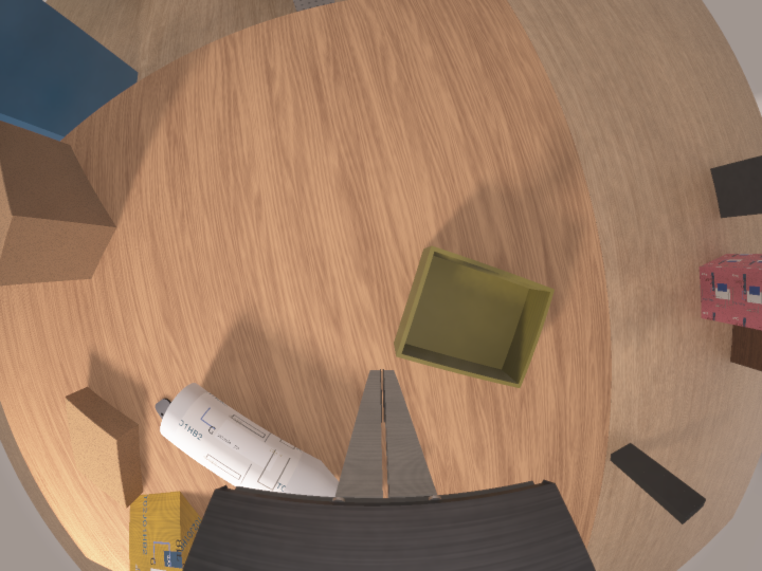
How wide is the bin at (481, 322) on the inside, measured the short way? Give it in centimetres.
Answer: Around 7.3 centimeters.
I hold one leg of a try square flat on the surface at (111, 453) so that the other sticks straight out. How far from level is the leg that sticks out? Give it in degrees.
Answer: Around 89°.
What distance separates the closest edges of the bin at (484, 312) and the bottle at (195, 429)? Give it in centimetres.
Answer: Around 11.9 centimeters.
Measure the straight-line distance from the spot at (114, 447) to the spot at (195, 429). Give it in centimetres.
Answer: Around 15.0 centimeters.
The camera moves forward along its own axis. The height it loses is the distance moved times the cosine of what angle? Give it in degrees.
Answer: Around 4°.
